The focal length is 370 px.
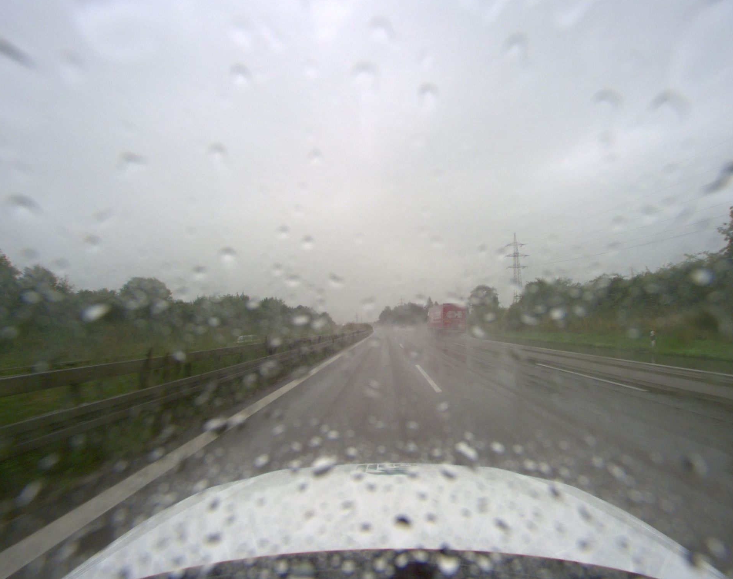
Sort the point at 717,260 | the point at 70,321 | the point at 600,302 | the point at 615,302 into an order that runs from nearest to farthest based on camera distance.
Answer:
the point at 717,260
the point at 615,302
the point at 600,302
the point at 70,321

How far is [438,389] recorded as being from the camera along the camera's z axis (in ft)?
28.9

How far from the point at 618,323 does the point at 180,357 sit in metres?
29.6

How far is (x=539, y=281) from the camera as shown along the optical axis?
159 ft

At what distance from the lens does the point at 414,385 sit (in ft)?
30.7

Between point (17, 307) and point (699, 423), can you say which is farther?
point (17, 307)

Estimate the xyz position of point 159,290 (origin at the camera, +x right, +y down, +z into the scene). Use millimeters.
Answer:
(-31484, 371, 58519)

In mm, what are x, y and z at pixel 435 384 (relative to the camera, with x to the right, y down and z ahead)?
(1761, 2426, 9338)

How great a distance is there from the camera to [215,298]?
2935 inches

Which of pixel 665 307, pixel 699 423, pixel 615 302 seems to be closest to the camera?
pixel 699 423

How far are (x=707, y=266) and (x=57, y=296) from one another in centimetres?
5179

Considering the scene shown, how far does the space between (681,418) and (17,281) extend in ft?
148

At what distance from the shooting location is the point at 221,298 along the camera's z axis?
74736 millimetres

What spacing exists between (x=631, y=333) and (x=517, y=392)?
69.9 feet

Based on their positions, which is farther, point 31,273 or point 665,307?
point 31,273

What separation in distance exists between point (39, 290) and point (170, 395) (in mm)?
38945

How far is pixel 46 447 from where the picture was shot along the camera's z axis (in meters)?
3.81

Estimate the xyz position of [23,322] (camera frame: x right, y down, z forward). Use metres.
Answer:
(-28.11, 2.84, 31.75)

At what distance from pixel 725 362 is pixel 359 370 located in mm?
14696

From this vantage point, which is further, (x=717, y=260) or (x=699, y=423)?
(x=717, y=260)

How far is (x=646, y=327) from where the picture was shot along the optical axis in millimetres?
23058

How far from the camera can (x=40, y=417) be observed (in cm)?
402

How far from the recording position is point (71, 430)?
4.17m
